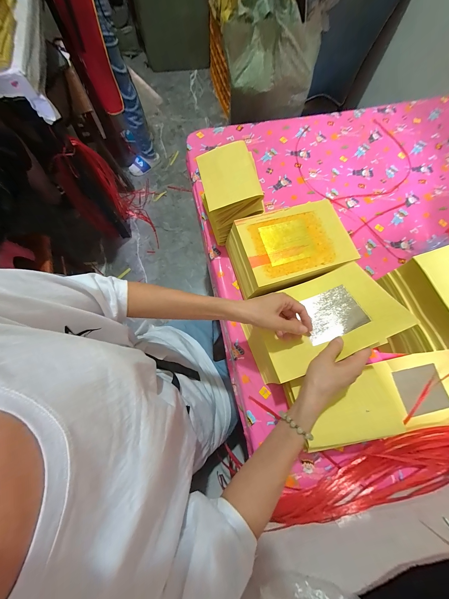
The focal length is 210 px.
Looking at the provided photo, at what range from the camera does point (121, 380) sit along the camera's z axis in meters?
0.243

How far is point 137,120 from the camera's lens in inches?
49.58

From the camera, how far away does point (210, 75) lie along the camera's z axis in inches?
64.47

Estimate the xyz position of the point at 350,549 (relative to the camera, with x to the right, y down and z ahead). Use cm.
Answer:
(19.2, 37.9, 31.9)

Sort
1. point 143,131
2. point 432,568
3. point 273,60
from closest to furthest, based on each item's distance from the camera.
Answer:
point 432,568 < point 273,60 < point 143,131

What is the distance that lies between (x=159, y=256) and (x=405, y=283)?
125.8cm

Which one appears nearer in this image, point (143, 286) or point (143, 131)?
point (143, 286)

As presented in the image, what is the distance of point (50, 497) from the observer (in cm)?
14.0

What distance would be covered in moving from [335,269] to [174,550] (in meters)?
0.478

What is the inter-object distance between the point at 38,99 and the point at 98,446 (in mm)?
972

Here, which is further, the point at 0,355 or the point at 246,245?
the point at 246,245

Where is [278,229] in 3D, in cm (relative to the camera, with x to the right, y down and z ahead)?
(11.5, -14.9, 44.3)

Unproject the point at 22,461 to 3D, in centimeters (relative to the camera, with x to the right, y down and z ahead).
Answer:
(-13.0, 10.4, 13.5)

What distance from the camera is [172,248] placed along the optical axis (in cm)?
137.2

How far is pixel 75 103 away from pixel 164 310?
132.0 centimetres

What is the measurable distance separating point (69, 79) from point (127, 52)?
1.366m

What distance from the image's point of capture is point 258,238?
1.431 ft

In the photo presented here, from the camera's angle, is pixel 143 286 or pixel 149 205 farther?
pixel 149 205

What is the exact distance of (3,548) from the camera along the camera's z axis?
113 mm

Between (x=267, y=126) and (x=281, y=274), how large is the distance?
536 millimetres

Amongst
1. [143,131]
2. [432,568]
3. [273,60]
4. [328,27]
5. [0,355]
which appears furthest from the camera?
[143,131]

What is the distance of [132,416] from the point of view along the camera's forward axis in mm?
233

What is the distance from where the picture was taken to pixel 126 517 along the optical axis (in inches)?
7.25
